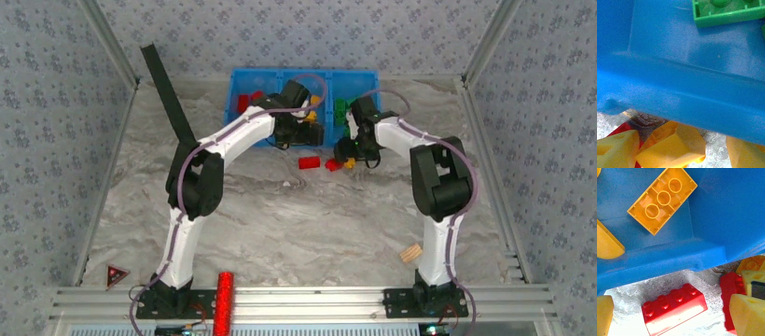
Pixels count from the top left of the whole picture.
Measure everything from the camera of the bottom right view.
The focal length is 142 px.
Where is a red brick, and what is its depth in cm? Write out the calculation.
Location: (674, 307)
Edges: (644, 322), (703, 294)
Size in pixels = √((703 - 644)² + (322 - 294)²) = 65 px
Actual size ≈ 6.3 cm
Distance = focal length · actual size / size in pixels = 142 · 6.3 / 65 = 13.8 cm
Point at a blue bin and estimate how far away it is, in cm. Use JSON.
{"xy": [671, 260], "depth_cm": 10.5}
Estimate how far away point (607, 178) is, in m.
0.133
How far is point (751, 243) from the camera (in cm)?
9.5
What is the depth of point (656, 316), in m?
0.133
